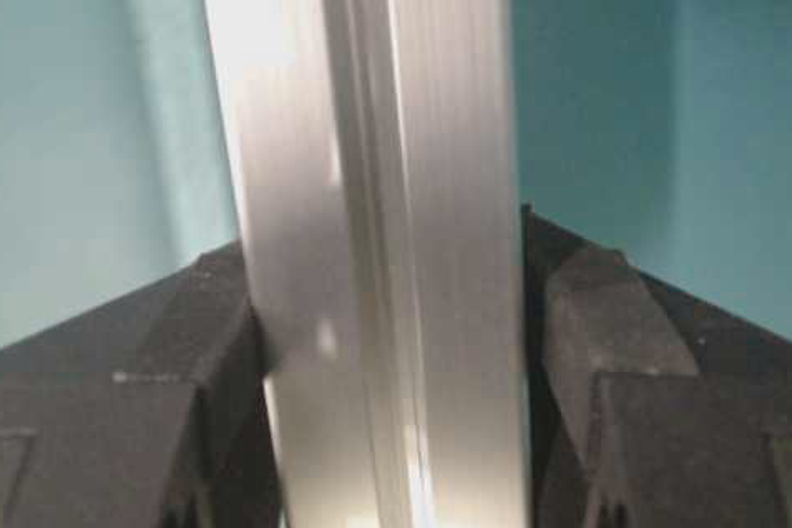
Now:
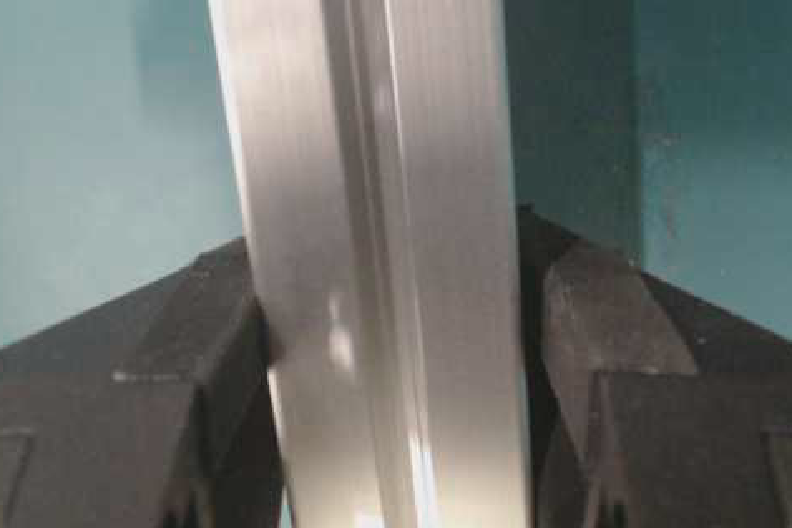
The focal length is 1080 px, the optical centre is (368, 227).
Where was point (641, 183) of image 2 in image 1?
hidden
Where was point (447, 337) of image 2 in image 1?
moved
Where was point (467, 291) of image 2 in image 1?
moved
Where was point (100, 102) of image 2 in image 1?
[40, 43]
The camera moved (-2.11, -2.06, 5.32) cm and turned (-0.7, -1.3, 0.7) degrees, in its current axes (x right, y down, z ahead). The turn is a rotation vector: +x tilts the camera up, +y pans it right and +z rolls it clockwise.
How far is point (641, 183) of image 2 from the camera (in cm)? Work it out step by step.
Same point in image 1: hidden, so can't triangulate
Depth ≈ 17.9 cm
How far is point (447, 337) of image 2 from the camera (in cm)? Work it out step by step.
Same point in image 1: it moved, so can't triangulate
Depth ≈ 12.0 cm
